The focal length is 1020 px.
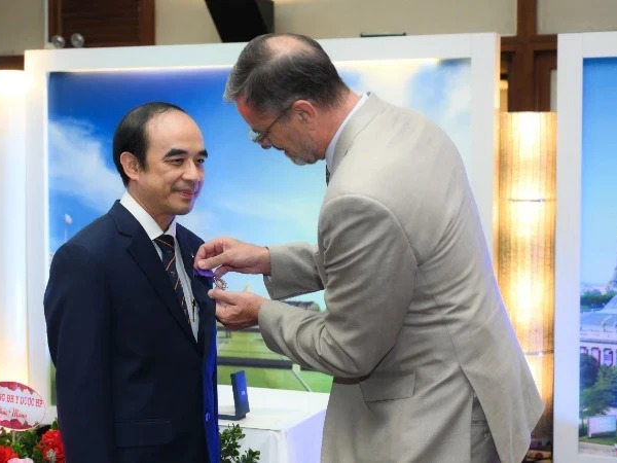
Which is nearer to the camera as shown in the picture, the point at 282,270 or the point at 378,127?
the point at 378,127

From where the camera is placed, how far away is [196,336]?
2242 mm

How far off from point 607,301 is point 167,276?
291cm

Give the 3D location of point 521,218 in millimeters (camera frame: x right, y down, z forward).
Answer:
(991, -60, 4759)

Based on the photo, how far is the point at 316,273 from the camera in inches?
85.7

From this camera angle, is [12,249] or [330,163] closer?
[330,163]

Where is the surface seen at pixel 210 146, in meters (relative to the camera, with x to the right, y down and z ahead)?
(-0.49, -0.42, 5.06)

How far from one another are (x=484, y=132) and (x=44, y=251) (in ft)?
7.32

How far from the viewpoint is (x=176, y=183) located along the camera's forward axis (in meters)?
2.23

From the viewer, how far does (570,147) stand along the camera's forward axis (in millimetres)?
4547

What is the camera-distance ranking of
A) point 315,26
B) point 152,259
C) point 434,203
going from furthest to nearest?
point 315,26, point 152,259, point 434,203

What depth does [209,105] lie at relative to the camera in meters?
5.04

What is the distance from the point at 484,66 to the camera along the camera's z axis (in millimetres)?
4591

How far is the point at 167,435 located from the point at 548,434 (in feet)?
10.8

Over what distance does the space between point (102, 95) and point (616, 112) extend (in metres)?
2.49

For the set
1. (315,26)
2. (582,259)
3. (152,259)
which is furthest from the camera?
(315,26)

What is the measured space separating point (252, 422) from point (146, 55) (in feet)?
7.40

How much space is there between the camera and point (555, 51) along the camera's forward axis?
6.79 meters

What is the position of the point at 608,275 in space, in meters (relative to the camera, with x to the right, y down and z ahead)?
(1.33, 0.19, 4.57)

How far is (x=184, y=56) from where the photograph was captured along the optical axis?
16.2 ft

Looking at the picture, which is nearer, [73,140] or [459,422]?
[459,422]

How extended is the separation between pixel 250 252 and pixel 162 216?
0.23m

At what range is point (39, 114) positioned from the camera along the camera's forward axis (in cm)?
507
